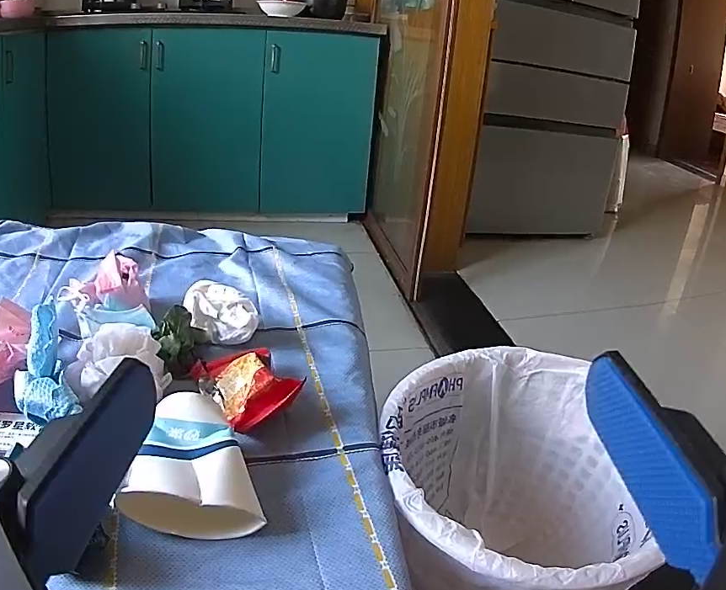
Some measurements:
In three-dimensional space, how far apart are pixel (114, 521) and pixel (599, 207)? A rough figure will do. -> approx. 2.2 m
whats closer to the camera pixel (643, 499) or pixel (599, 207) -> pixel (643, 499)
What margin of depth does pixel (459, 156) have over pixel (292, 406)? A rough figure will do. -> approx. 1.1 m
distance from camera to pixel (501, 32)? A rough figure will do. -> approx. 1.6 m
What distance is pixel (64, 50) from the camera at? A rough figure will do. -> approx. 1.5 m
Need depth of pixel (114, 521) from the camera. A rough figure will do. -> approx. 0.3 m
Please determine how far apart pixel (643, 499) and pixel (292, 406) are. A rough figure will do. -> approx. 0.3 m
If you stretched a string from pixel (459, 156) straight to pixel (64, 50), how long would it be? A rough figure will do. -> approx. 1.4 m
